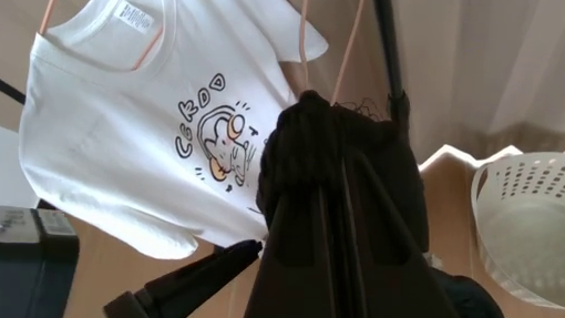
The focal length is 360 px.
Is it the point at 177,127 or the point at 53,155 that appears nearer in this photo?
the point at 53,155

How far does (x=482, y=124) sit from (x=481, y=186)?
0.648ft

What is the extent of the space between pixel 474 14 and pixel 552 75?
0.300m

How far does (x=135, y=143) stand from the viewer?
56.1 cm

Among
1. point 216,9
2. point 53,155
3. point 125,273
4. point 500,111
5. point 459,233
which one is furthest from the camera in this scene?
point 125,273

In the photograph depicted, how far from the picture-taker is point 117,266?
5.375 feet

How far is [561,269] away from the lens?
106.9 cm

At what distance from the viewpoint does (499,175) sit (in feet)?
3.262

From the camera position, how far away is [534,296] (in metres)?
0.823

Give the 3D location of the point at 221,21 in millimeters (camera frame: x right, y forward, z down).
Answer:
(-101, 611, -227)

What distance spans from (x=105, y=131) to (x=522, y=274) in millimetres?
1227

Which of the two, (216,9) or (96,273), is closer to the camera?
(216,9)

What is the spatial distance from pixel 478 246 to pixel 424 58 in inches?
24.43

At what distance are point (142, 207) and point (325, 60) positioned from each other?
51.4 centimetres

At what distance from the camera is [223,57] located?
0.648 m

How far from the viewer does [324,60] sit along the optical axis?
842 millimetres

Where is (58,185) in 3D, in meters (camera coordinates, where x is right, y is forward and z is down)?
(-0.289, 0.480, 0.035)

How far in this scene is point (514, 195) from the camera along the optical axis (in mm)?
1138

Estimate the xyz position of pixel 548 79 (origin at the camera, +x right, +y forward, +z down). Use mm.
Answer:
(668, 872, -200)

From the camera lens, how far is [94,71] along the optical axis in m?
0.482

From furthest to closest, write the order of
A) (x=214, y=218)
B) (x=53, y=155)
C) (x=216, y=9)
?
(x=214, y=218), (x=216, y=9), (x=53, y=155)

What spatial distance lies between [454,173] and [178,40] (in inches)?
44.26

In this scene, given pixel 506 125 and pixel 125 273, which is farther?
pixel 125 273
